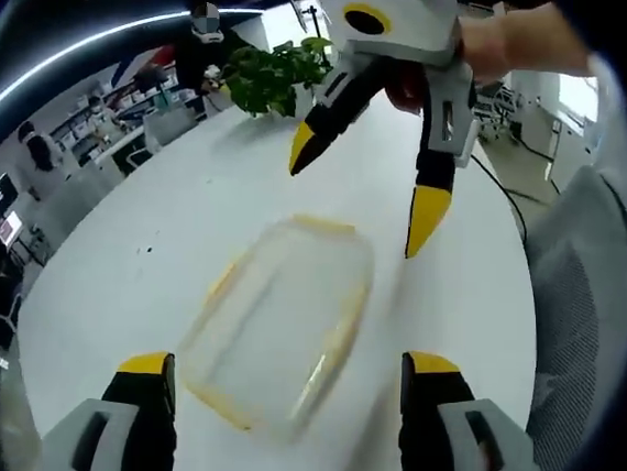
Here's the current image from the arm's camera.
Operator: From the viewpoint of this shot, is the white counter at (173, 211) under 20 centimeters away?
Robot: No.
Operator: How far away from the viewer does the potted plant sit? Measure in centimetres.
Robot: Approx. 52.5 centimeters.
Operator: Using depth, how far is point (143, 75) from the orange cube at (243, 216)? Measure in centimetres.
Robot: Not visible.
